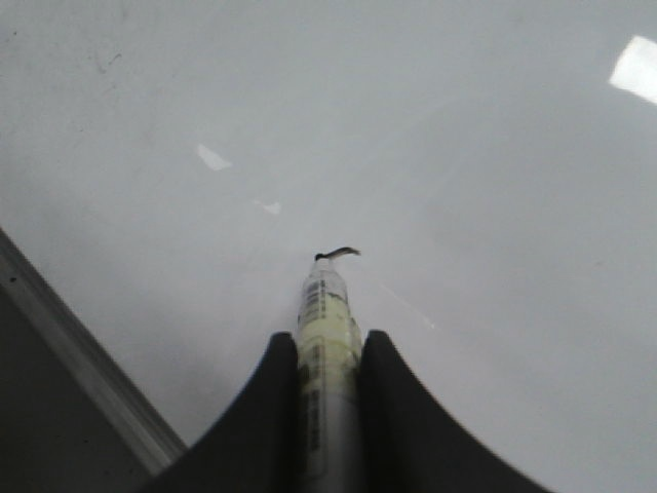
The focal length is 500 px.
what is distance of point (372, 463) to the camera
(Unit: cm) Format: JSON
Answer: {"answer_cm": 8.7}
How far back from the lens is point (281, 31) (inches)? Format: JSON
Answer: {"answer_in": 8.4}
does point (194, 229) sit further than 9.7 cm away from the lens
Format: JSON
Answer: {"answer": true}
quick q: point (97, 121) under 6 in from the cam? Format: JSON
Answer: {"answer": false}
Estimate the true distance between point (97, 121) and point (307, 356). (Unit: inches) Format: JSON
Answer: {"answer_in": 7.7}
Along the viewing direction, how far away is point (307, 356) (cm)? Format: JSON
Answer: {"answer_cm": 10.6}
